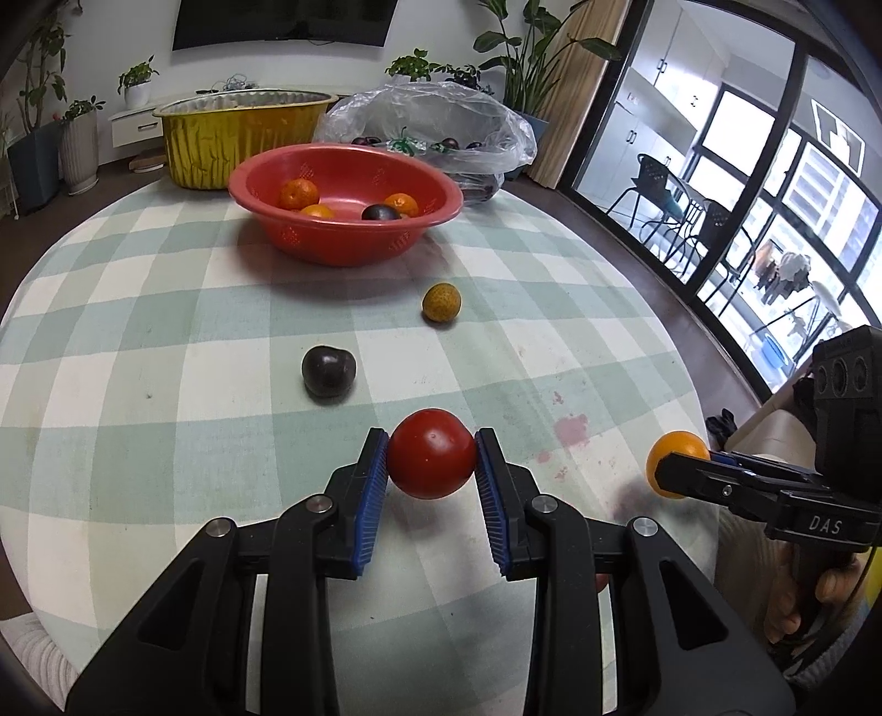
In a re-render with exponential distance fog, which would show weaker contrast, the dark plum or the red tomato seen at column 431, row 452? The dark plum.
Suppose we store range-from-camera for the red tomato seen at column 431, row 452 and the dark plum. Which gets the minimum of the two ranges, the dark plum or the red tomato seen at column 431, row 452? The red tomato.
